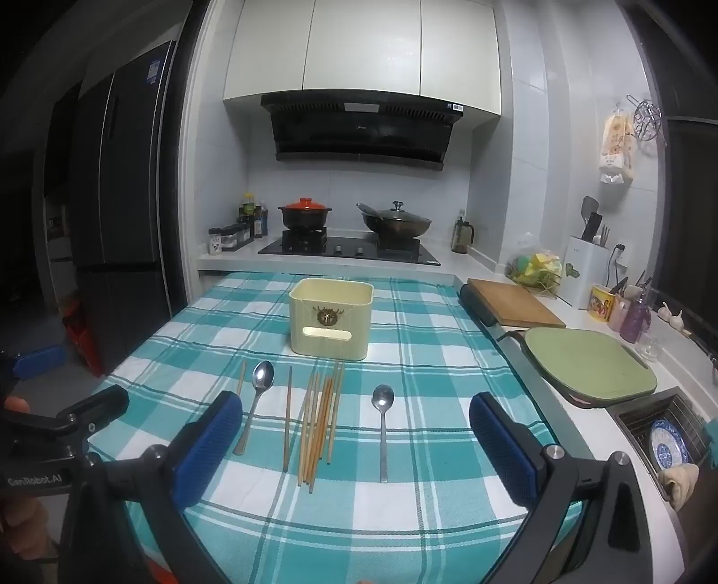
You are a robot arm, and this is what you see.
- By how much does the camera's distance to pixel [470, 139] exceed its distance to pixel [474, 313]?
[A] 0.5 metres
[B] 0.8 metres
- [A]
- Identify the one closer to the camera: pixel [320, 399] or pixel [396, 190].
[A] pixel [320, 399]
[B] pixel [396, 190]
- [A]
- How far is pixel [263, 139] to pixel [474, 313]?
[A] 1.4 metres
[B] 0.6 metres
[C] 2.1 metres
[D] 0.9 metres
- [A]
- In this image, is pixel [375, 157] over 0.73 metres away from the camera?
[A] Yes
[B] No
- [A]
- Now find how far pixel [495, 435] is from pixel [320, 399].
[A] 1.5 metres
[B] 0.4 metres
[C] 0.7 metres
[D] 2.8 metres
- [B]
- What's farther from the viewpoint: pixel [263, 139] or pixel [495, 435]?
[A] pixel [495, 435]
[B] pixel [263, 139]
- [B]
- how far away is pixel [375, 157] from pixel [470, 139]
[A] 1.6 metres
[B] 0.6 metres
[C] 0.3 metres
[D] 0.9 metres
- [B]
